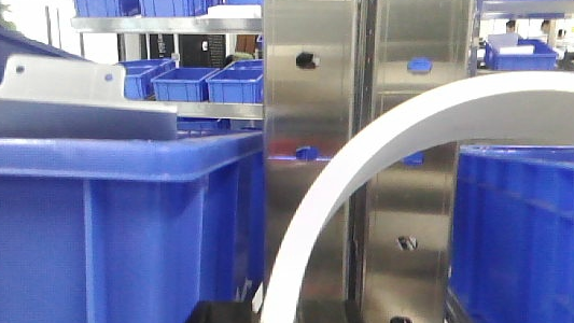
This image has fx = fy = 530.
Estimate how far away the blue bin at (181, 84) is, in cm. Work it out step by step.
True span ≈ 18.5 cm
Edges: (153, 84), (206, 84)
Span in the image = 206 - 153 = 53 px
Distance from the camera = focal length · true span / span in the image = 530 · 18.5 / 53 = 185.0 cm
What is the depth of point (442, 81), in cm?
27.4
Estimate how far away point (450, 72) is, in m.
0.273
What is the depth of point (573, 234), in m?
0.297
